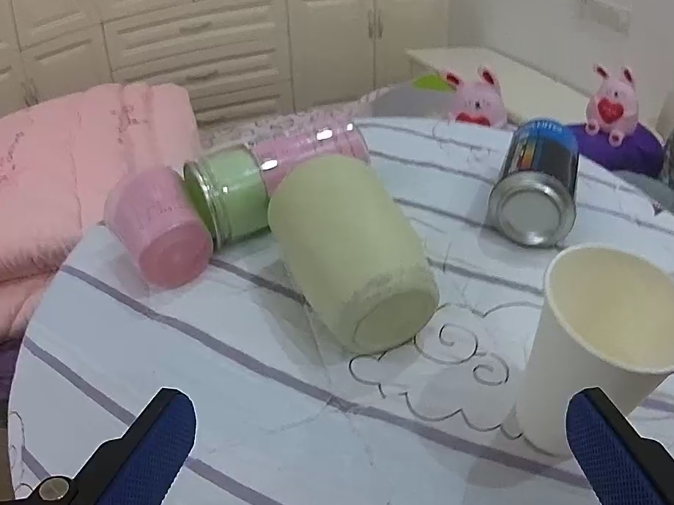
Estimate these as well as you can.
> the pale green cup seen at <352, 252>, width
~3 in
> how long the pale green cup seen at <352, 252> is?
~5 in
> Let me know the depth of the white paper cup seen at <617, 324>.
~8 in
